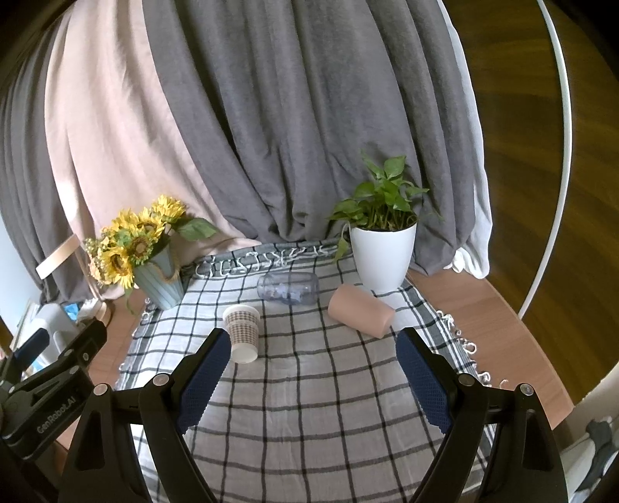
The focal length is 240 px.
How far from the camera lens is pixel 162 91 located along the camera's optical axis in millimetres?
413

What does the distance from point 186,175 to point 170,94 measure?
0.239m

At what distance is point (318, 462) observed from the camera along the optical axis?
0.794ft

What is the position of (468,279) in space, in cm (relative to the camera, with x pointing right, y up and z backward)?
(38.7, -3.4, -50.0)

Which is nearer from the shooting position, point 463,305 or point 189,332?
point 463,305

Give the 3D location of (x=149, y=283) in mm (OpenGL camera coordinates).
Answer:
(-404, -45, -492)

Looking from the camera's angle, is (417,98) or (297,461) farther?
(417,98)

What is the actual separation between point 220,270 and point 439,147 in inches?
24.72

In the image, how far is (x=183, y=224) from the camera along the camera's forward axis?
21.21 inches

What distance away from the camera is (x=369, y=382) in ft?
1.117

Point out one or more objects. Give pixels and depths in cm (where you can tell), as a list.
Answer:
- pink cup [361,310]: 40.3 cm
- white plant pot [383,257]: 44.9 cm
- clear cup [288,288]

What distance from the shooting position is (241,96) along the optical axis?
405 millimetres

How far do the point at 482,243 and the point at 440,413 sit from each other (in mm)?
554

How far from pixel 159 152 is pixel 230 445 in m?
0.641

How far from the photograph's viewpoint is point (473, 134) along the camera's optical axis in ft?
1.222

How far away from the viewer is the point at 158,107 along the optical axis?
1.409 ft

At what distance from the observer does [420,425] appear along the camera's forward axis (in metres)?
0.260

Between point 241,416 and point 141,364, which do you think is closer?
point 241,416
